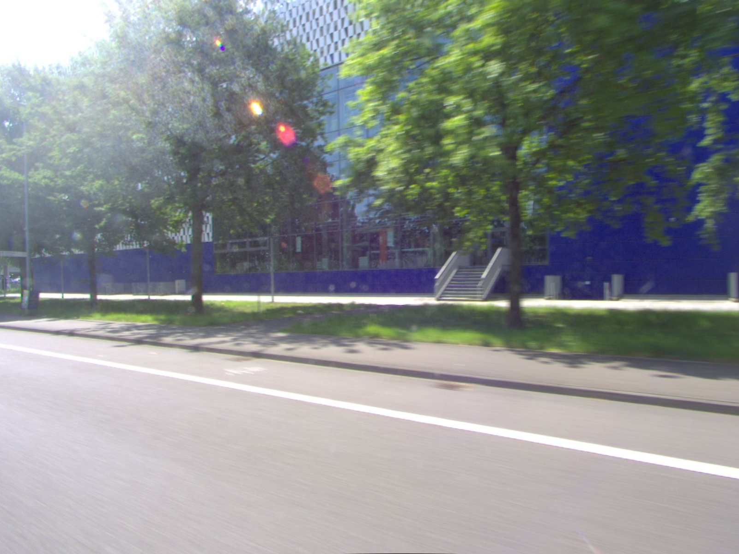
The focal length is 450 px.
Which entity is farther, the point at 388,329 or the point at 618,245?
the point at 618,245

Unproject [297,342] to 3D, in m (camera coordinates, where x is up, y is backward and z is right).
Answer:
(-1.54, -11.14, -1.74)

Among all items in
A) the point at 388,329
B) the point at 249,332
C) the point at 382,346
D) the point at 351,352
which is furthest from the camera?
the point at 249,332

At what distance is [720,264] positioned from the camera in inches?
828

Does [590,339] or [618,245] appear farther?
[618,245]

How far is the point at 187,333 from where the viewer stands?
13687mm

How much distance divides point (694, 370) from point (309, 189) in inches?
696

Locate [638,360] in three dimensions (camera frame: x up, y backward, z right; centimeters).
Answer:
(-140, -763, 471)

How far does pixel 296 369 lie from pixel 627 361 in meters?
5.91

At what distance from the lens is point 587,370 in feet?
23.7

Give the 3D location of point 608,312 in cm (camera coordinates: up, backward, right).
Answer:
(-126, -1625, 886)

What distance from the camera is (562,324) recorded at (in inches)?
578

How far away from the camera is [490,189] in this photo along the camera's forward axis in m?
17.9

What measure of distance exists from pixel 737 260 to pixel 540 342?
719 inches

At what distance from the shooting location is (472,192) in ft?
50.8

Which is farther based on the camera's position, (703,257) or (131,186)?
(131,186)

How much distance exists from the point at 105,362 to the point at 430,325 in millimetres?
7982

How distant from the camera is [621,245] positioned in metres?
23.6

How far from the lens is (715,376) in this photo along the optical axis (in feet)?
21.1

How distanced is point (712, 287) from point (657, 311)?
9.06m

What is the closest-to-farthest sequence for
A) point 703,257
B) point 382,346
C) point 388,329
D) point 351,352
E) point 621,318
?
point 351,352 < point 382,346 < point 388,329 < point 621,318 < point 703,257

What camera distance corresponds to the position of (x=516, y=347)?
9270 millimetres

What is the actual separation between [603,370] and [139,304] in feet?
97.8
